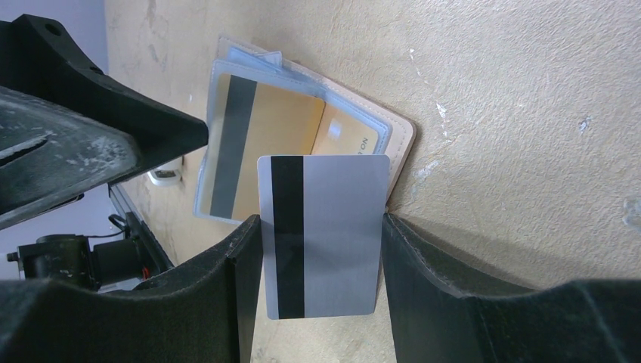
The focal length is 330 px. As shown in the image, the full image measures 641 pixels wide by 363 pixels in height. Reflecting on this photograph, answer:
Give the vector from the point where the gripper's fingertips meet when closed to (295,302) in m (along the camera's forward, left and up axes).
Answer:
(0.006, 0.013, -0.039)

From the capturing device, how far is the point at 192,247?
1.203 ft

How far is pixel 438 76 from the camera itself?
12.5cm

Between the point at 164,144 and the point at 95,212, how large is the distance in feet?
2.21

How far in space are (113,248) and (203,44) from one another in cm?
35.2

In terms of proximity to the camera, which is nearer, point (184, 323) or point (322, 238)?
point (184, 323)

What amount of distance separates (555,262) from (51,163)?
0.599 ft

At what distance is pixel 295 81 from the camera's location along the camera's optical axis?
17.1cm

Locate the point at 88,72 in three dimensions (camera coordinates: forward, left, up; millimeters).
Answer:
(175, 129, 62)

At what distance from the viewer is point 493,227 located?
11.6 cm

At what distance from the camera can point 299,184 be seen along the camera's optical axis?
133 millimetres

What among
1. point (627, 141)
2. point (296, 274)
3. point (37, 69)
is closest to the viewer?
point (627, 141)

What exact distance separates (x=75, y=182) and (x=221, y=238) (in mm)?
182

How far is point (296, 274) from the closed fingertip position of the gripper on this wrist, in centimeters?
2.7

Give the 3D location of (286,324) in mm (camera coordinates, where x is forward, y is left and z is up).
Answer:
(233, 29, -98)

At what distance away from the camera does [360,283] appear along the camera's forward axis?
0.15 meters

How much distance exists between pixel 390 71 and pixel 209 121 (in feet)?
0.32

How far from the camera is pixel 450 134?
125 millimetres

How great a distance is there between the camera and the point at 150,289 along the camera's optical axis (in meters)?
0.07

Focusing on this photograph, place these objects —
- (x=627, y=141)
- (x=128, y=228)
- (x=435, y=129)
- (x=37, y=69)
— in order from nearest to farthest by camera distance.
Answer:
(x=627, y=141)
(x=435, y=129)
(x=37, y=69)
(x=128, y=228)

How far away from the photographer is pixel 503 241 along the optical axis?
4.51 inches

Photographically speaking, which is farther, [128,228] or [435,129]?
[128,228]

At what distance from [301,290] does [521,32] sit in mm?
132

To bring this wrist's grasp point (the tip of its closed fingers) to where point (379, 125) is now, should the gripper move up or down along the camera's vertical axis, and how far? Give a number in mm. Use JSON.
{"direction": "up", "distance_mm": 42}

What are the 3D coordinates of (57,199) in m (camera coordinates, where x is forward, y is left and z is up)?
(0.127, 0.105, -0.005)

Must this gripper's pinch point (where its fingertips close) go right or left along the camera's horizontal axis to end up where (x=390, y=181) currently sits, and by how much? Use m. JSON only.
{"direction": "right", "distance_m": 0.030}

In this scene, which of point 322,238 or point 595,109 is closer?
point 595,109
